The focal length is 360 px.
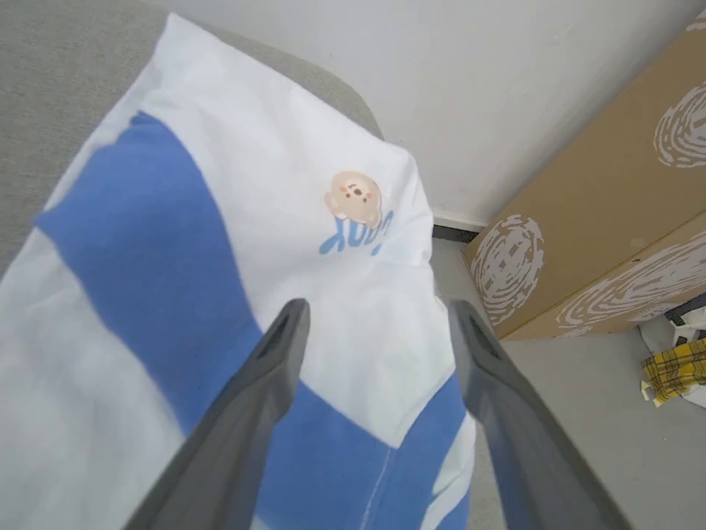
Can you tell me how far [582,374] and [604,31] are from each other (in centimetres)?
67.3

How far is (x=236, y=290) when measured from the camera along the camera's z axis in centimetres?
18.3

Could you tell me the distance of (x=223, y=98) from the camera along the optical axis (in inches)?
9.56

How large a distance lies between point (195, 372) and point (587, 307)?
0.71 m

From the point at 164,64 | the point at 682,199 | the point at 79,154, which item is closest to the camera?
the point at 79,154

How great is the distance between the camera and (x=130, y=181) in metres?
0.19

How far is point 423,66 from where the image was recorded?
510mm

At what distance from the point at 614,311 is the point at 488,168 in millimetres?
396

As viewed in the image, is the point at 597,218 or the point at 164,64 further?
the point at 597,218

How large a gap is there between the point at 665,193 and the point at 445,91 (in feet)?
1.13

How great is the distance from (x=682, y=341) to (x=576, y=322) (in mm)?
301

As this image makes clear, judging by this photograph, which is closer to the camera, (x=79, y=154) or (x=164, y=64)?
(x=79, y=154)

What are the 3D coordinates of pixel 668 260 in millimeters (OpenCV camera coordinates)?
(488, -6, 512)

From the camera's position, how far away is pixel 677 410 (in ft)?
2.63

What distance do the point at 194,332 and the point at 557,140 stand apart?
0.73 m

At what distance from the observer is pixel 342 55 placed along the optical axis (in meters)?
0.48

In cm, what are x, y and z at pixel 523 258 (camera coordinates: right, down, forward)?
(33.9, -1.3, 69.3)

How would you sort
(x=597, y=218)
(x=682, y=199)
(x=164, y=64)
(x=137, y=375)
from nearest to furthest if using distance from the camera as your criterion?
(x=137, y=375) < (x=164, y=64) < (x=682, y=199) < (x=597, y=218)

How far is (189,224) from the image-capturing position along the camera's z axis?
18.7 centimetres

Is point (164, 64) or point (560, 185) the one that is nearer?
point (164, 64)

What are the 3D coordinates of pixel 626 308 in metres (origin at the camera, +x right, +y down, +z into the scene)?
(0.571, 0.092, 0.706)

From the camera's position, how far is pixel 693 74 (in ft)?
1.38

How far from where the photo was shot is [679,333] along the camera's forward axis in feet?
2.52
